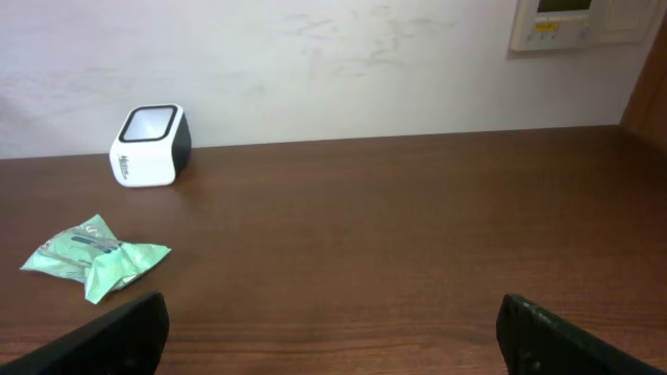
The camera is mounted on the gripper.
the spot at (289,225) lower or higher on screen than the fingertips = Higher.
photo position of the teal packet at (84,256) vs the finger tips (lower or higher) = Higher.
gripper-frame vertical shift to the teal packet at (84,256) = Down 12.6 centimeters.
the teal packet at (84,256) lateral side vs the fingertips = Left.
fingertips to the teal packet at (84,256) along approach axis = 19.4 centimeters.
